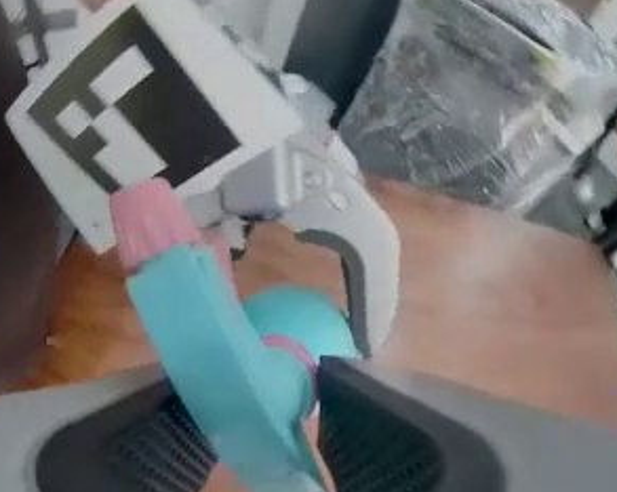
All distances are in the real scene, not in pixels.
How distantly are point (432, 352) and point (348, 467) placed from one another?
332mm

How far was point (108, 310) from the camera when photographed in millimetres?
310

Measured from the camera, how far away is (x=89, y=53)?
0.063 meters

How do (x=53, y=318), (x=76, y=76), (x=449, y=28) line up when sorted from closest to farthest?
(x=76, y=76), (x=53, y=318), (x=449, y=28)

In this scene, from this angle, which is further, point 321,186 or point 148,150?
point 321,186

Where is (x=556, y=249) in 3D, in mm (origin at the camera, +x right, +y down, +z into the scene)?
(497, 21, 567)

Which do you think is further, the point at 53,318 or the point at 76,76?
the point at 53,318

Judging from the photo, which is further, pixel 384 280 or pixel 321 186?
pixel 384 280

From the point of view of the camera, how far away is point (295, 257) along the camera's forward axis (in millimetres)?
404

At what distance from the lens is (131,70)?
0.225ft

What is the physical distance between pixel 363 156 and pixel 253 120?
81.7 cm

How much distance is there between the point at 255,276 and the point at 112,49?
0.328 m

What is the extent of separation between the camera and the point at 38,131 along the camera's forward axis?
0.074 m

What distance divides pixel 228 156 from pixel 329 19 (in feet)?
4.091

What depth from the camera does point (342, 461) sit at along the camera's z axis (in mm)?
102

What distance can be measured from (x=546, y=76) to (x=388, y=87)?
1.163 feet

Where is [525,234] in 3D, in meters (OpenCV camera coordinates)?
(0.414, -0.011, 0.559)

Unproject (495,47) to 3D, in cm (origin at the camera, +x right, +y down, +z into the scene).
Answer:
(36.0, -35.4, 48.4)

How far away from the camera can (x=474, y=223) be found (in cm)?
53.0

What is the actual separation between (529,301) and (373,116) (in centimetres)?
56.4

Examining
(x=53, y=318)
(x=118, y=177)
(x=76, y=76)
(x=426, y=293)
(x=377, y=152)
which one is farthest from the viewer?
(x=377, y=152)

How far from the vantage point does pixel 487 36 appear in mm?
486

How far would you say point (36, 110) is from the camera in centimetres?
7.0
